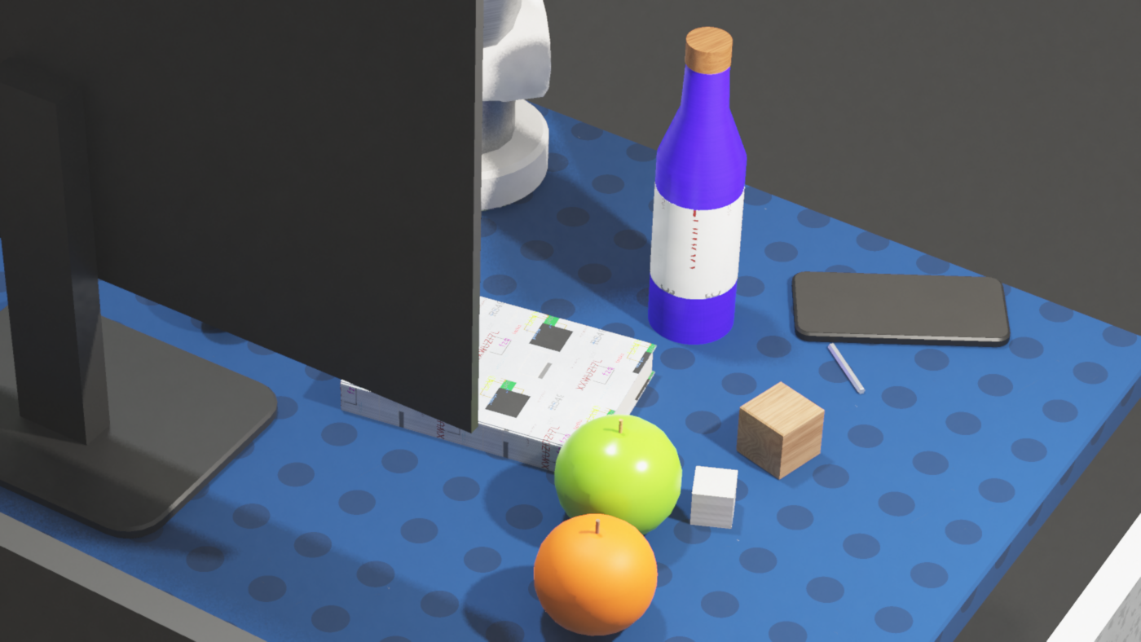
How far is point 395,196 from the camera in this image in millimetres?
1800

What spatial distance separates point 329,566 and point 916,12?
1955 millimetres

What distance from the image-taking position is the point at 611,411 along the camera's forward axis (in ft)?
6.76

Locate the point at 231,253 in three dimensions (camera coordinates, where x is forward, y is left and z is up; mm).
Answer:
(1902, 206, 41)

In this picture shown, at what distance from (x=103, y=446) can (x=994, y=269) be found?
1.54 m

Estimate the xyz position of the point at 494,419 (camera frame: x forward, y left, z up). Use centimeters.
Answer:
(205.0, 5.0, -6.4)

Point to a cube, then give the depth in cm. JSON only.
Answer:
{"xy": [713, 497], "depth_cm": 199.5}

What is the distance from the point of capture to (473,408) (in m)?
1.87

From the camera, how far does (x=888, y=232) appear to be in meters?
3.42

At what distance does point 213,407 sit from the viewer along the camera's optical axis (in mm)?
2073

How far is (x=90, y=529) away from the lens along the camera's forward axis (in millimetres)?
1991

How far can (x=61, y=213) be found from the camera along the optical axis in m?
1.92

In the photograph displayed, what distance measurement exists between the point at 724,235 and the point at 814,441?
15.5cm

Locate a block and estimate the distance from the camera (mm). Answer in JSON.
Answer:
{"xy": [780, 430], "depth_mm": 2026}

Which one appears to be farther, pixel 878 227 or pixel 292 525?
pixel 878 227

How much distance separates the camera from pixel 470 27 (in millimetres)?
1697

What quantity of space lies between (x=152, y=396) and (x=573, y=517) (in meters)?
0.31

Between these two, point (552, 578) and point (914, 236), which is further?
point (914, 236)

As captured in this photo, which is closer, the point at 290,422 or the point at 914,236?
the point at 290,422
